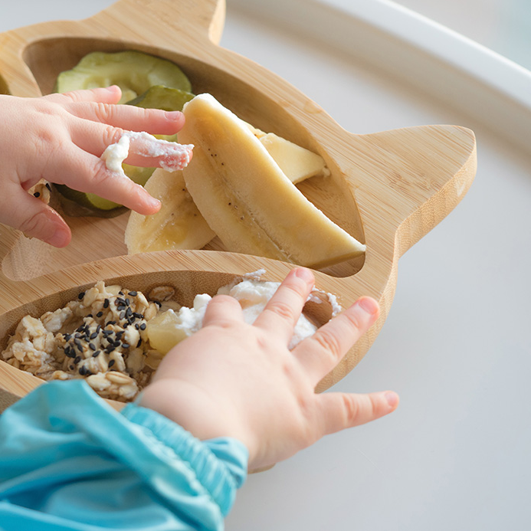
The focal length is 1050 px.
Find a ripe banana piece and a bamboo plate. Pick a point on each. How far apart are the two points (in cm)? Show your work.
Ripe banana piece: pixel (185, 212), depth ≈ 43.8 cm
Bamboo plate: pixel (48, 278), depth ≈ 40.4 cm
Gap across the image ≈ 6.0 cm
Depth gap = 43.8 - 40.4 = 3.4 cm
Distance = sqrt(gap across the image^2 + depth gap^2) = sqrt(6.0^2 + 3.4^2) = 6.9 cm
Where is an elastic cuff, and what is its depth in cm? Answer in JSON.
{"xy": [198, 453], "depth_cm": 32.1}
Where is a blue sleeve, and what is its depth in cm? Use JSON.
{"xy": [92, 470], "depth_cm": 32.6}
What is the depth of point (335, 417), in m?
0.349
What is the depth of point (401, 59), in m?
0.510
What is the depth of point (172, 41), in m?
0.475
